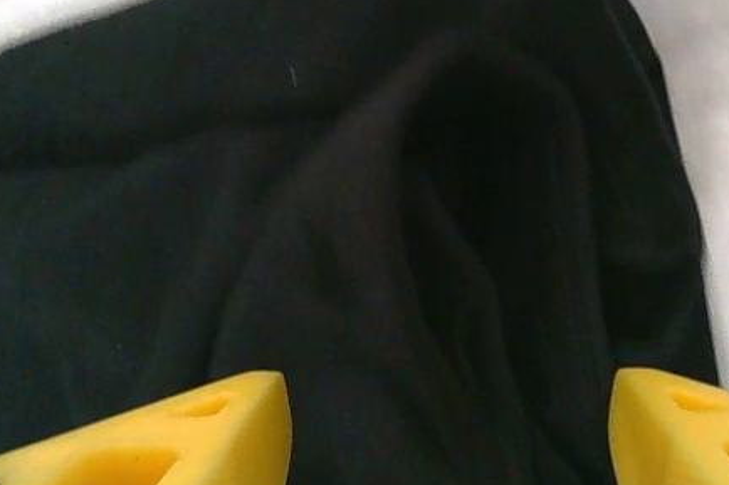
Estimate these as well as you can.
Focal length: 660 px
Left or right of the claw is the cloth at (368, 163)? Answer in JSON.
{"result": "left"}
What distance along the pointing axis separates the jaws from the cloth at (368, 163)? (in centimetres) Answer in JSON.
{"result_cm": 6.0}
